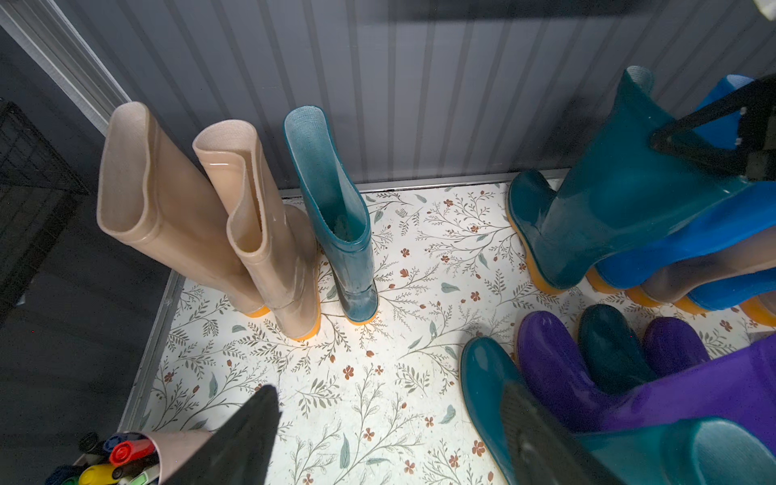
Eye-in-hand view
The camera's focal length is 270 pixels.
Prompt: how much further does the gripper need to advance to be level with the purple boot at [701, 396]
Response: 6.4 centimeters from the fingertips.

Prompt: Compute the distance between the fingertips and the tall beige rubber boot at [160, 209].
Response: 25.1 centimeters in a straight line.

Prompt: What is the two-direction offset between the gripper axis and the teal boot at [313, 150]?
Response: It's 7.0 centimeters left and 4.4 centimeters up.

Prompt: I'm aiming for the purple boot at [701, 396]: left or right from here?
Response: Right for the purple boot at [701, 396].

